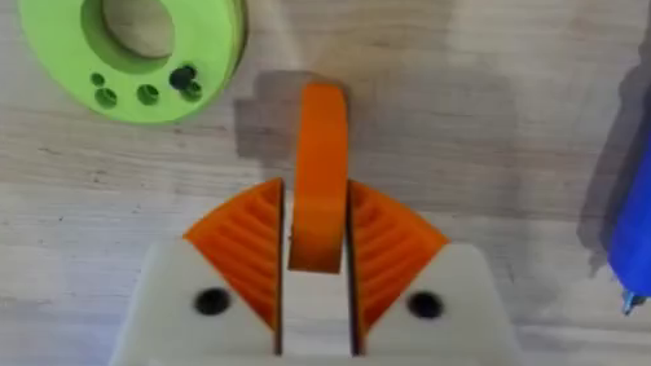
- I want to know how far the surface at (x=228, y=149) is from the camera.
- About 24.4 cm
- Figure out the depth difference between the surface at (x=619, y=54) and the closer surface at (x=60, y=7)
- About 3.6 cm
- Depth comparison between the surface at (x=601, y=79) and the surface at (x=317, y=291): which is farther?
- The surface at (x=317, y=291)
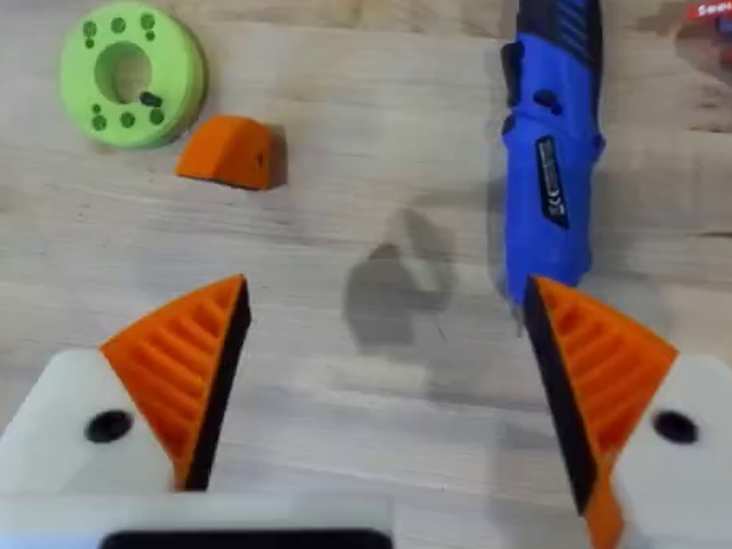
- I want to know how far the surface at (x=689, y=292) is from the camera.
- About 34.3 cm
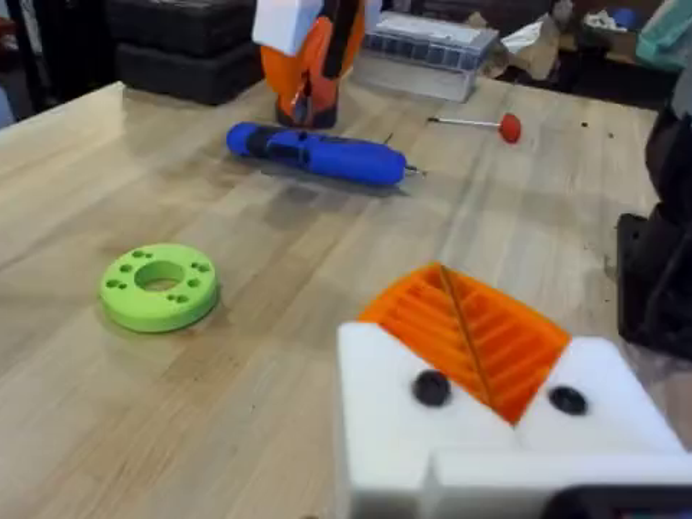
- I want to know how far the surface at (x=149, y=201) is from the camera.
- About 51.8 cm
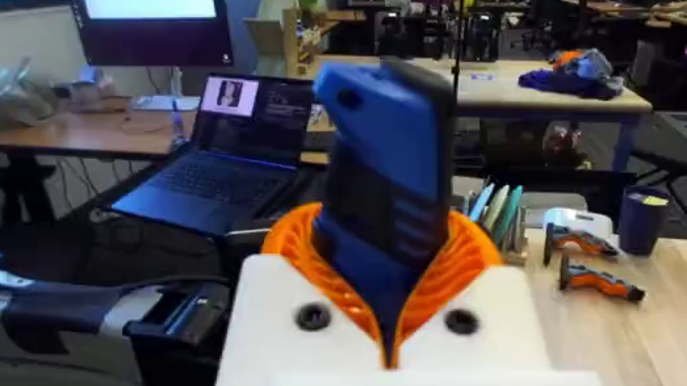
- I want to know how far the surface at (x=535, y=156) is from the camera.
- About 277.5 cm
